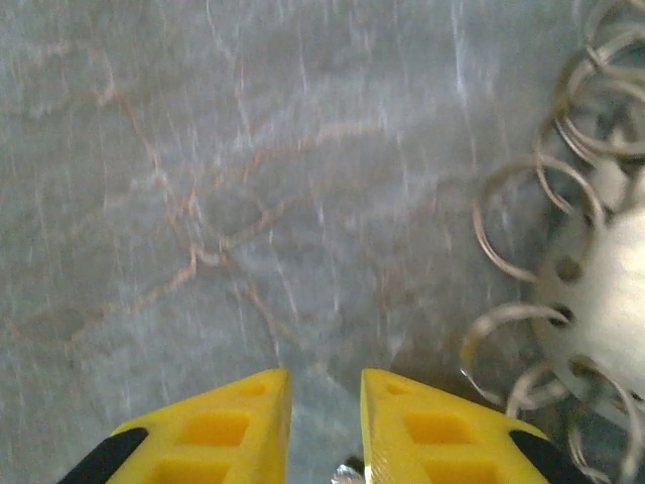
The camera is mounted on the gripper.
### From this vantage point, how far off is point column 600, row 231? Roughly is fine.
Close to 72 mm.

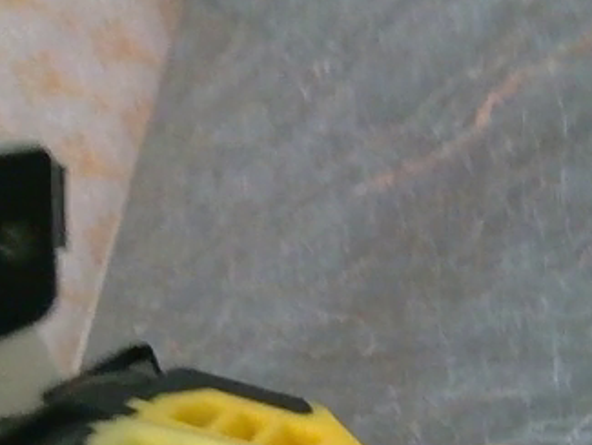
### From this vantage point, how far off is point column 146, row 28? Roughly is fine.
Close to 848 mm.

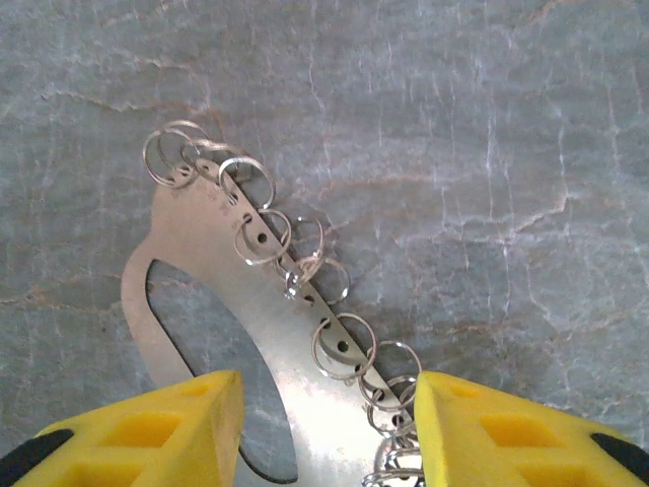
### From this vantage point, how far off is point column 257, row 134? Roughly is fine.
Close to 158 mm.

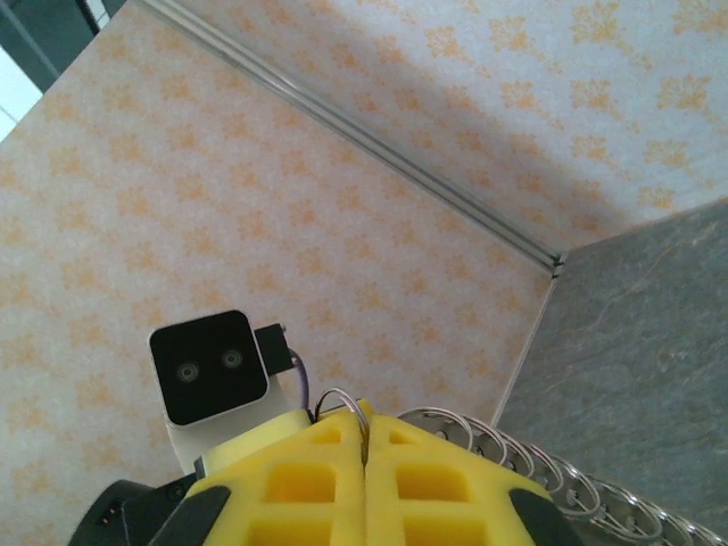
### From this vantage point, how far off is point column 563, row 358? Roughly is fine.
Close to 674 mm.

